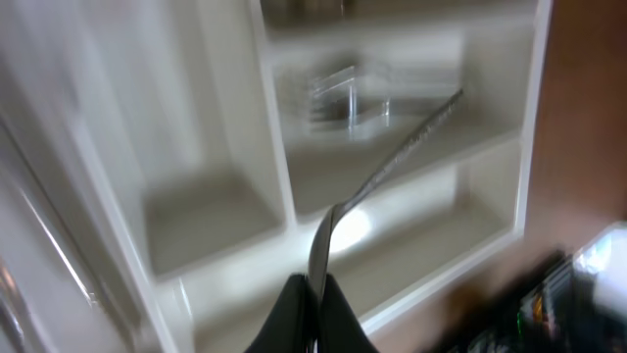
Input: In this image, which is closer: the spot at pixel (326, 296) or the spot at pixel (202, 146)?
(1) the spot at pixel (202, 146)
(2) the spot at pixel (326, 296)
Output: (2) the spot at pixel (326, 296)
Input: If I'm looking through this camera, how far away is the spot at pixel (66, 129)?
(1) 15.9 cm
(2) 42.7 cm
(3) 26.0 cm
Output: (1) 15.9 cm
Input: What's the distance from my viewpoint to the spot at pixel (59, 271)?
(1) 17.3 cm
(2) 5.0 cm
(3) 2.7 cm
(4) 9.3 cm
Output: (1) 17.3 cm
Input: Tell me the distance between the camera and the spot at pixel (46, 112).
(1) 25.1 cm
(2) 15.4 cm
Output: (2) 15.4 cm
Input: Now find how far the spot at pixel (66, 129) is from the spot at pixel (236, 97).
(1) 12.7 cm
(2) 8.8 cm
(3) 18.4 cm
(4) 26.5 cm
Output: (2) 8.8 cm
Input: Checking: how far is the spot at pixel (67, 134) from the spot at pixel (59, 271)?
(1) 7.6 cm
(2) 15.1 cm
(3) 29.9 cm
(4) 59.3 cm
Output: (1) 7.6 cm
Input: Does the spot at pixel (236, 97) lie beyond 10 cm of the camera?
(1) Yes
(2) No
Output: (1) Yes
